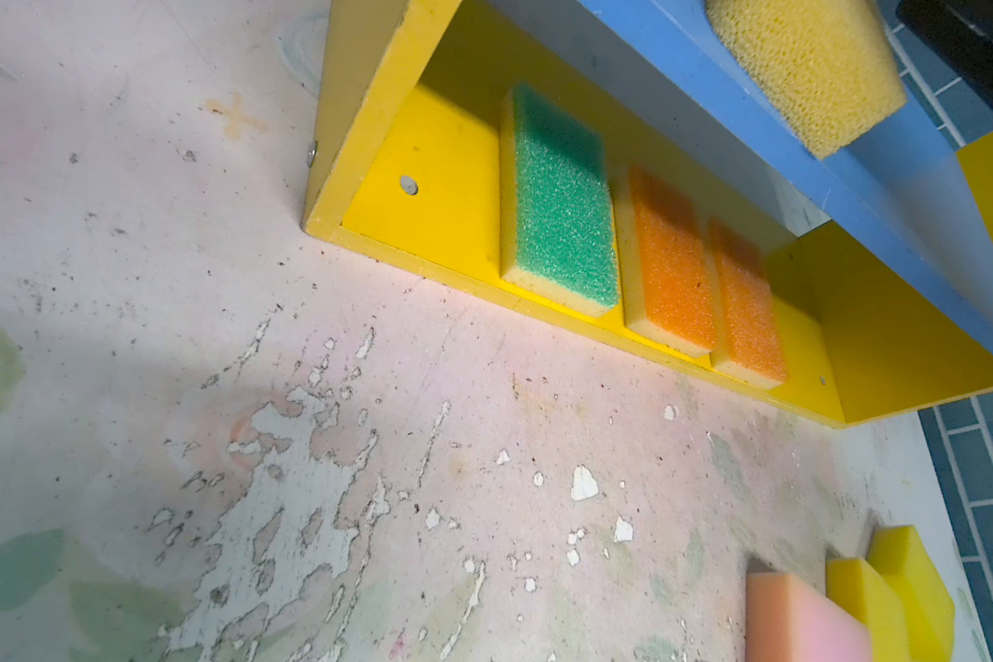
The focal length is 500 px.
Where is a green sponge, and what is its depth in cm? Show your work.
Position in the image: (559, 200)
Endpoints: (554, 104), (561, 305)
Span in the image = √((561 − 554)² + (305 − 104)²) = 201 px
Physical span ≈ 11.7 cm
Distance from the camera = focal length × physical span ÷ span in the image = 500 × 11.7 ÷ 201 = 29.1 cm
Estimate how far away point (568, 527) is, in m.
0.259
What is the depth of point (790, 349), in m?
0.446
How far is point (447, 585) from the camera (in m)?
0.212
